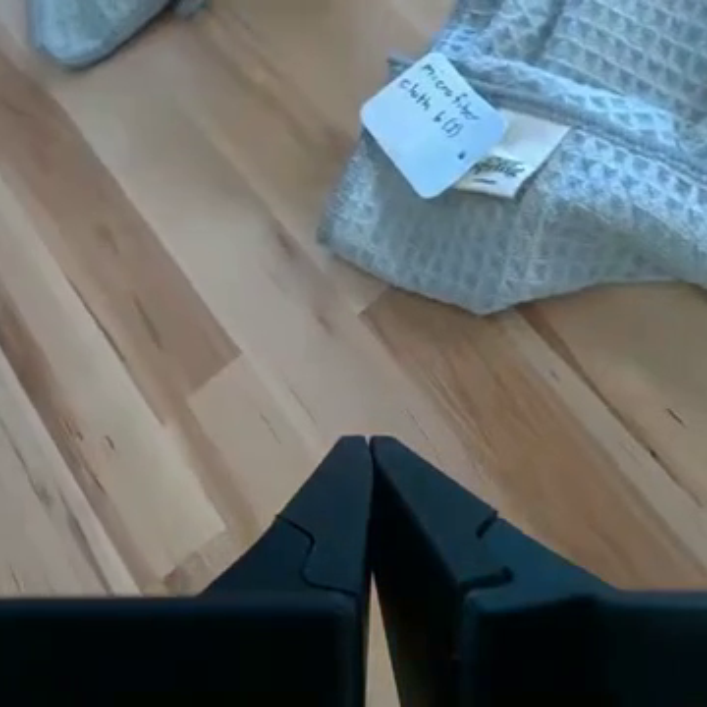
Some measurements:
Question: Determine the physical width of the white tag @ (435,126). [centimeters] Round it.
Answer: 4cm.

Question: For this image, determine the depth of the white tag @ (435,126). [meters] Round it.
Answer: 0.22m.

